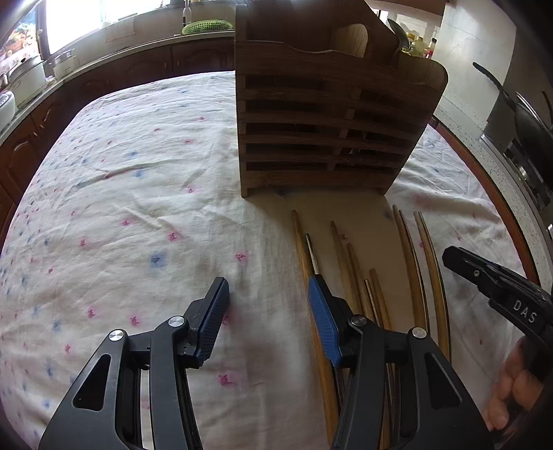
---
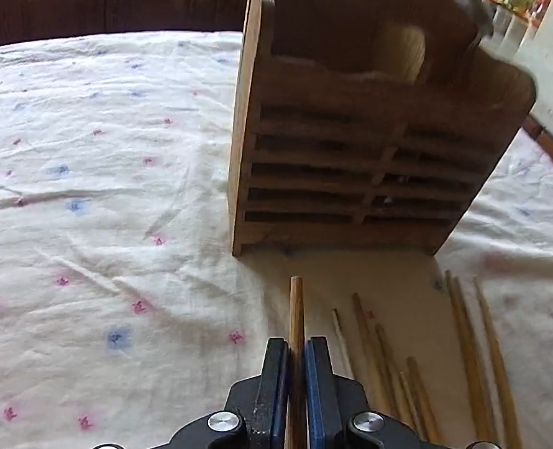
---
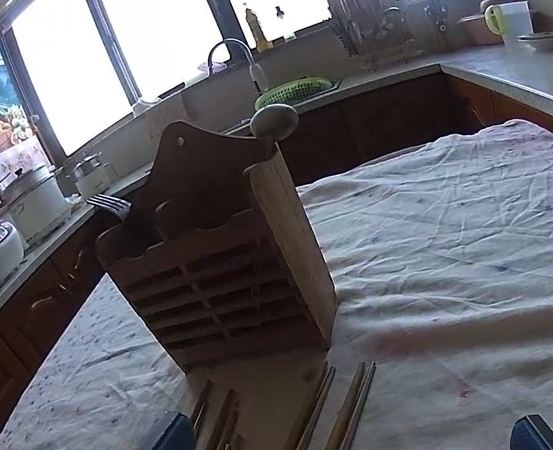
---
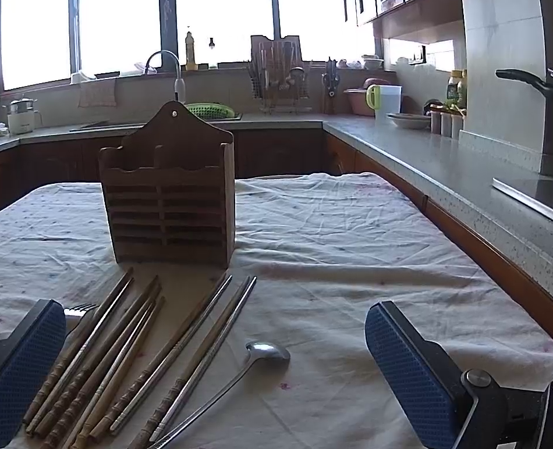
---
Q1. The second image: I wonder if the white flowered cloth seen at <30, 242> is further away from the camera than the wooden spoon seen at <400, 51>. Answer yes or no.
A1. Yes.

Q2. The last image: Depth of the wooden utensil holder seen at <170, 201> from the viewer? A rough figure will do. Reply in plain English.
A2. The wooden utensil holder seen at <170, 201> sits about 373 millimeters away.

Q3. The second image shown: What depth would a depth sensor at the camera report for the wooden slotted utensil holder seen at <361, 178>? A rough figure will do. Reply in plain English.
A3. I'd say 188 millimeters.

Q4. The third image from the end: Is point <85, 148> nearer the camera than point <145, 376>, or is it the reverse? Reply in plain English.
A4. Point <145, 376>, I think.

